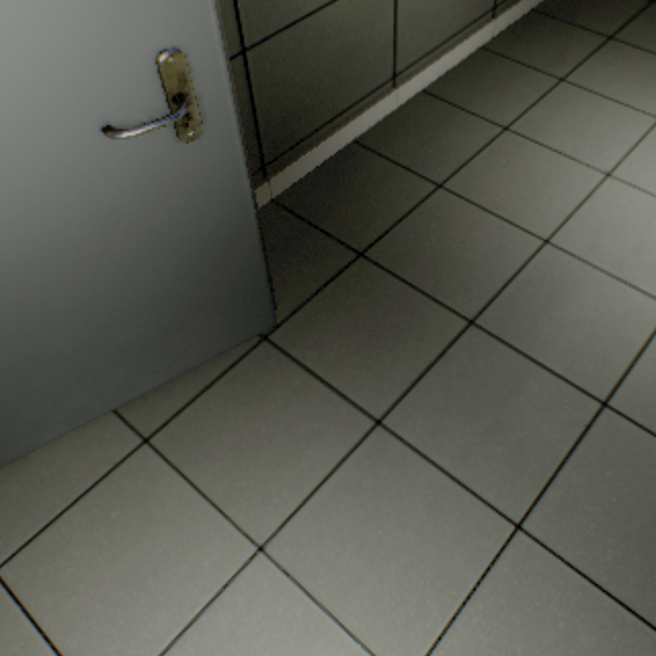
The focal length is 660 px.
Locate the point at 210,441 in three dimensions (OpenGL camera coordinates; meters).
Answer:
(-0.35, -0.34, -2.03)

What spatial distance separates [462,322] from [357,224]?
0.61 meters

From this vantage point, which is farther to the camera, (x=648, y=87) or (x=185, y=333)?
(x=648, y=87)

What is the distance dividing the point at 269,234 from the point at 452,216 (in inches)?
28.4

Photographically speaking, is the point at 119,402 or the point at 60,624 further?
the point at 119,402

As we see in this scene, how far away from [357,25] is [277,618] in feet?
6.86

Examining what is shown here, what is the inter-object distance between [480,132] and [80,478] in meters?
2.11

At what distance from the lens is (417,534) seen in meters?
1.82

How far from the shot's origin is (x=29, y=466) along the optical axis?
2.03 m

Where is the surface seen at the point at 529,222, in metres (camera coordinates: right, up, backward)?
(0.80, 0.42, -2.50)

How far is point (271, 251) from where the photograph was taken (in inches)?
98.1

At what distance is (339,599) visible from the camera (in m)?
1.74

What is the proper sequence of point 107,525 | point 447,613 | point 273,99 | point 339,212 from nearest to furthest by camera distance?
point 447,613
point 107,525
point 273,99
point 339,212

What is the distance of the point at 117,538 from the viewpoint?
1876mm

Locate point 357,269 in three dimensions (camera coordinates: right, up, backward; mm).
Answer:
(116, 222, -2411)

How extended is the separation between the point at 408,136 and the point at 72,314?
1.73 metres

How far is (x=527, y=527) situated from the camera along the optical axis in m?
1.81

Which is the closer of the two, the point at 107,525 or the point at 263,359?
the point at 107,525

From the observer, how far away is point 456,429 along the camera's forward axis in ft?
6.56

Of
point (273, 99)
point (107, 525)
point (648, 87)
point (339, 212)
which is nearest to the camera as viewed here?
point (107, 525)

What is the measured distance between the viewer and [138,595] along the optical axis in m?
1.78

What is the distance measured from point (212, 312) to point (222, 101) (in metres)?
0.70

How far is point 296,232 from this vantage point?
8.34 ft
